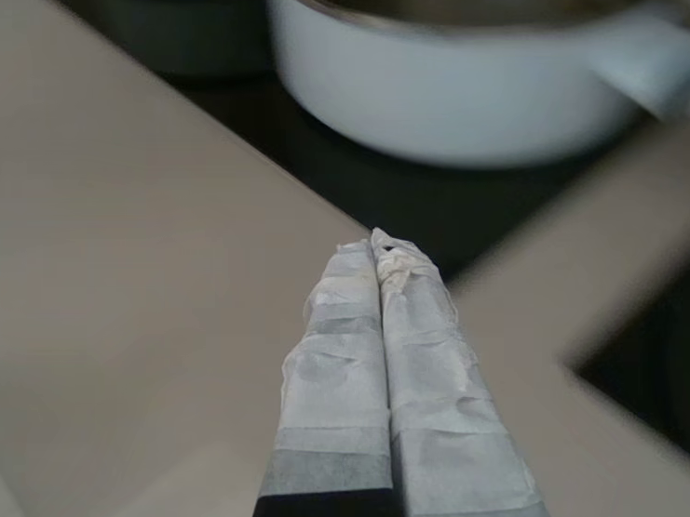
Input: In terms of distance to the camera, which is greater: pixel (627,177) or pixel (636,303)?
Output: I'd go with pixel (627,177).
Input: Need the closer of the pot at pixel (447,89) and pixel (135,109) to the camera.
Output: the pot at pixel (447,89)
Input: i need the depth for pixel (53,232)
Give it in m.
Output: Approximately 0.429 meters.
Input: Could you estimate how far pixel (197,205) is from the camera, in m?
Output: Close to 0.440 meters.
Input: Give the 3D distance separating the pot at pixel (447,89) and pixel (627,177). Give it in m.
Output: About 0.147 meters, straight-line.
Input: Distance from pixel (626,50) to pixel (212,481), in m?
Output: About 0.370 meters, straight-line.
